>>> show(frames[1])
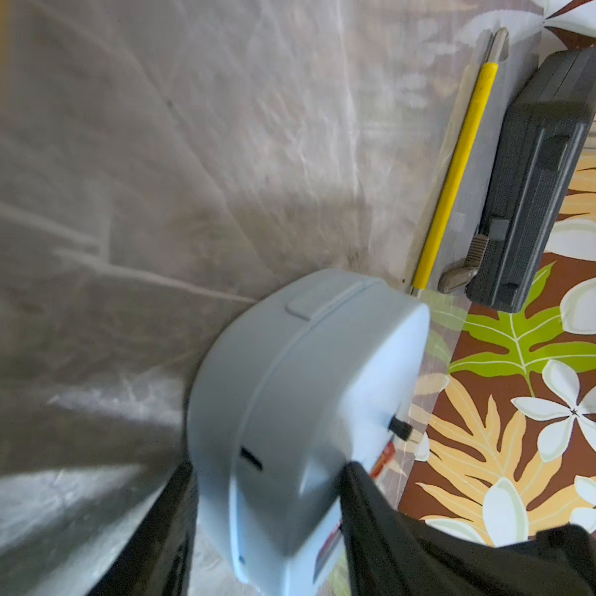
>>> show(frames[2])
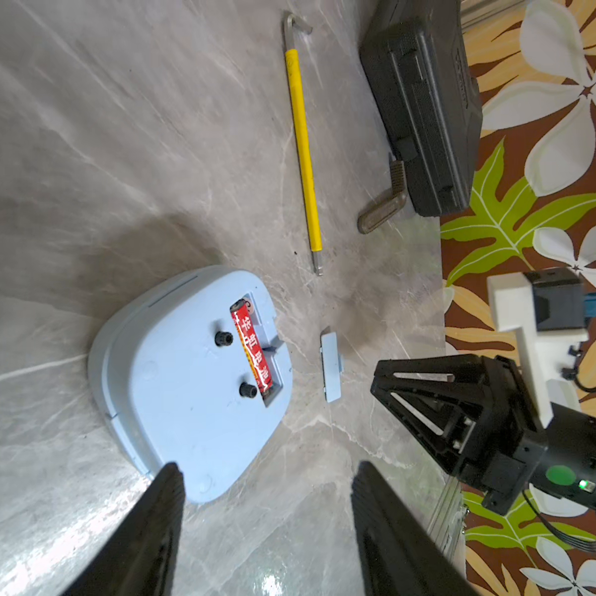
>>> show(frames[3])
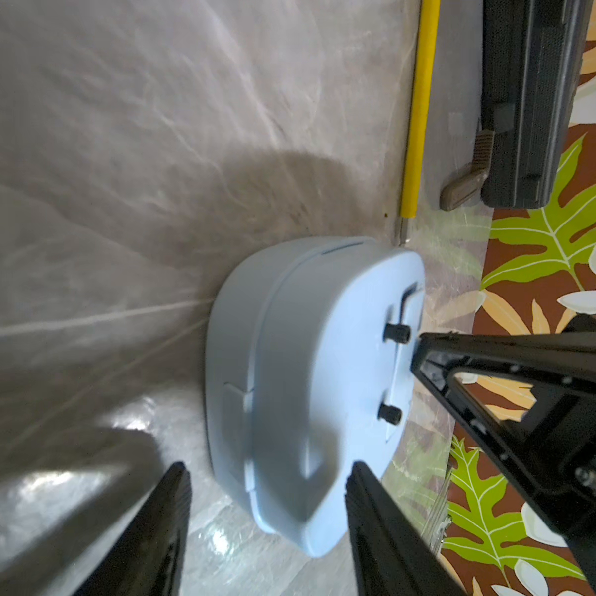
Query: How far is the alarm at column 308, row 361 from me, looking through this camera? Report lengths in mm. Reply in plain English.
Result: The distance between the camera and the alarm at column 308, row 361 comes out to 79 millimetres.
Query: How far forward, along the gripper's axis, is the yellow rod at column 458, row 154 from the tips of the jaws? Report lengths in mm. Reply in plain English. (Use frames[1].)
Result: The axial distance from the jaws to the yellow rod at column 458, row 154 is 175 millimetres.
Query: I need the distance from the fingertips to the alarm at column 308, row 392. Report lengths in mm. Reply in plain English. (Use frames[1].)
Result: Distance from the claw tips to the alarm at column 308, row 392 is estimated at 35 millimetres.
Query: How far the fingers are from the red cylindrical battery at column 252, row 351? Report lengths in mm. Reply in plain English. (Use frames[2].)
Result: From the end effector fingertips to the red cylindrical battery at column 252, row 351 it is 81 millimetres.
